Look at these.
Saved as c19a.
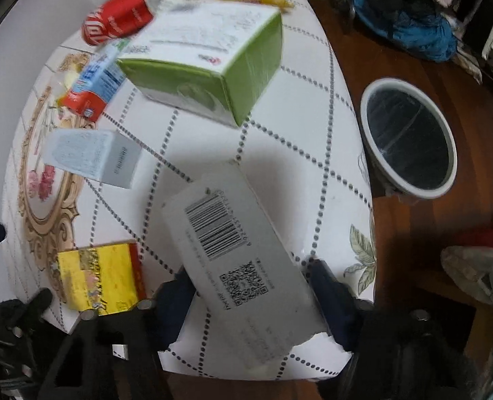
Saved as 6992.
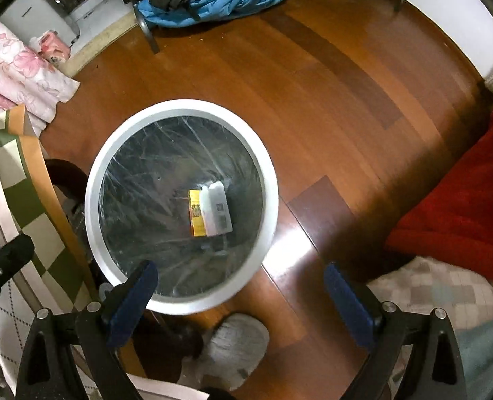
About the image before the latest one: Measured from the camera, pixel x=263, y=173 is 130 millimeters away.
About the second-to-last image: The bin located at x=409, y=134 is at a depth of 382 millimeters.
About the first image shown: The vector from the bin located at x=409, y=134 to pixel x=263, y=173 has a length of 485 millimeters.
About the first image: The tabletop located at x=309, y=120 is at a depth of 131 millimeters.
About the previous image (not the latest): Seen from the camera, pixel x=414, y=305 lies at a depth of 449 millimeters.
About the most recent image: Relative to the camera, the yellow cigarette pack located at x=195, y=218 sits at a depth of 426 millimeters.
